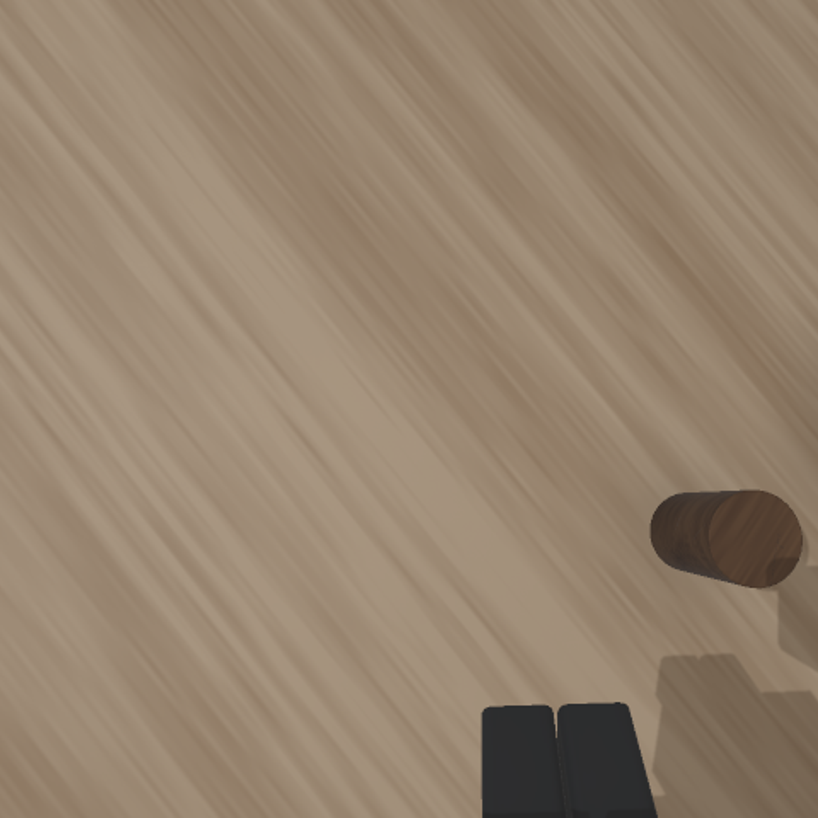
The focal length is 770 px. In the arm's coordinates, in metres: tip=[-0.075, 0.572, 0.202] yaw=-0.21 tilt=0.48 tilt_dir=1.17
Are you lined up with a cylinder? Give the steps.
Cylinder: at (728, 535)
Where the gripper would land: (477, 609)
Gap right in the picture ≈ 0.074 m
Gap up in the picture ≈ 0.027 m
Picture right, in the arm's axes = (cos(yaw), sin(yaw)) = (cos(-0.21), sin(-0.21)) = (0.978, -0.208)
Picture up, in the arm's axes = (-sin(yaw), cos(yaw)) = (0.208, 0.978)
Move = gap right · picture right + gap up · picture up = 0.074 · (0.978, -0.208) + 0.027 · (0.208, 0.978) = (0.078, 0.011) m
New position = tip + move = (-0.075, 0.572) + (0.078, 0.011) = (0.003, 0.583) m
Distance to move = √(0.078² + 0.011²) = 0.079 m
Lined up (within 0.02 m)? 0.079 ≥ 0.02, so no
